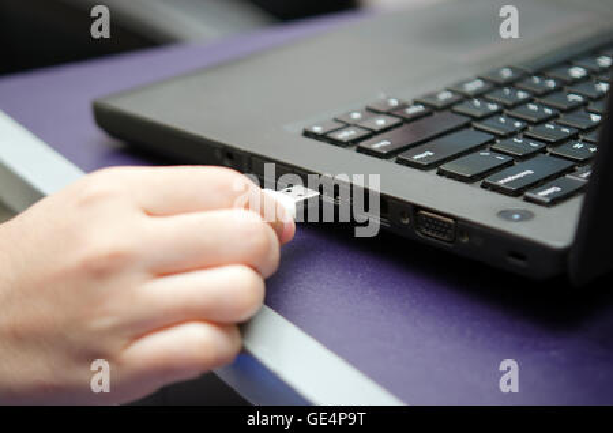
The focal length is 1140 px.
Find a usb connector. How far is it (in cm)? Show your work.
Pixel: (294, 199)
Endpoints: (264, 191), (318, 202)
Apparent size = √((318 − 264)² + (202 − 191)²) = 55 px
Real size ≈ 2.0 cm
Distance from the camera = focal length × real size / apparent size = 1140 × 2.0 / 55 = 41.5 cm
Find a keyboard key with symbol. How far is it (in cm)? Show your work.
Pixel: (412, 134)
Endpoints: (360, 151), (467, 117)
Apparent size = √((467 − 360)² + (151 − 117)²) = 112 px
Real size ≈ 4.4 cm
Distance from the camera = focal length × real size / apparent size = 1140 × 4.4 / 112 = 44.8 cm
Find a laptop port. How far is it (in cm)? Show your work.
Pixel: (435, 226)
Endpoints: (416, 218), (454, 234)
Apparent size = √((454 − 416)² + (234 − 218)²) = 41 px
Real size ≈ 1.4 cm
Distance from the camera = focal length × real size / apparent size = 1140 × 1.4 / 41 = 38.9 cm
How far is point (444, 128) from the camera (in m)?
0.448
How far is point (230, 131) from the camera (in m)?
0.475
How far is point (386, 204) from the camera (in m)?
0.406
